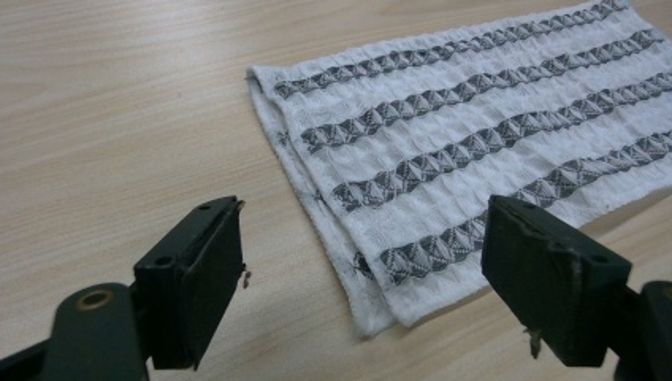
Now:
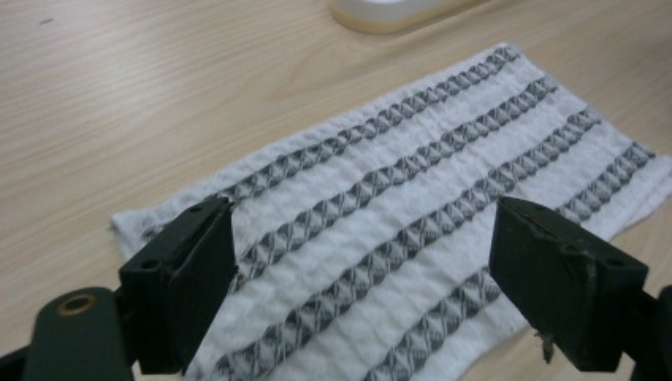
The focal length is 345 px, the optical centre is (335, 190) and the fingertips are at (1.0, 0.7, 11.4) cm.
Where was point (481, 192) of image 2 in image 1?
[577, 111]
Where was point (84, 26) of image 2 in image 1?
out of view
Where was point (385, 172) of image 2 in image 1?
[489, 77]
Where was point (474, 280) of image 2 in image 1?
[572, 165]
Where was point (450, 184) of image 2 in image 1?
[549, 100]
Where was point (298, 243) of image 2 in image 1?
[408, 116]
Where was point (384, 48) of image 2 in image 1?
out of view
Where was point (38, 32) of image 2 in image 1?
out of view
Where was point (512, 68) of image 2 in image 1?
[619, 17]
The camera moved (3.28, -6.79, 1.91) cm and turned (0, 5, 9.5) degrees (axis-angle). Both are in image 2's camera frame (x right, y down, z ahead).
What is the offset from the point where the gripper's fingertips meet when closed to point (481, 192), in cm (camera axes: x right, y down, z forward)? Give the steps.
Same point in image 1: (577, 111)
Lens distortion: small
Without the rotation = (577, 111) rotated by (0, -5, -9.5) degrees = (520, 81)
Parallax in y = 81 − 192 = -111 px
Pixels from centre = 81 − 190 = -109 px
Depth = (focal length × move down − pixels from centre × move ahead) ÷ parallax = (345 × (-6.79) − (-109) × 1.91) ÷ (-111) = (-2342.55 − (-208.19)) ÷ (-111) = -2134.36 ÷ (-111) = 19.2 cm
Right of the camera = (x − centre x) × depth ÷ focal length = (481 − 335) × 19.2 ÷ 345 = 8.1 cm
Down from the camera = (y − centre y) × depth ÷ focal length = (192 − 190) × 19.2 ÷ 345 = 0.1 cm
From the fingertips = (right, down, depth) − fingertips = (8.1, 0.1, 19.2) − (1.0, 0.7, 11.4) = (7.1, -0.6, 7.8) cm
Between the fingers? no
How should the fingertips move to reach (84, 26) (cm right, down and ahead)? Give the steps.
Same point in image 1: out of view, so can't triangulate
Estimated depth ≈ 23.7 cm
Right of the camera ≈ -17.5 cm
Down from the camera ≈ -11.4 cm
From the fingertips = (right, down, depth) − fingertips = (-17.5, -11.4, 23.7) − (1.0, 0.7, 11.4) = (-18.5, -12.1, 12.3) cm
Between the fingers? no
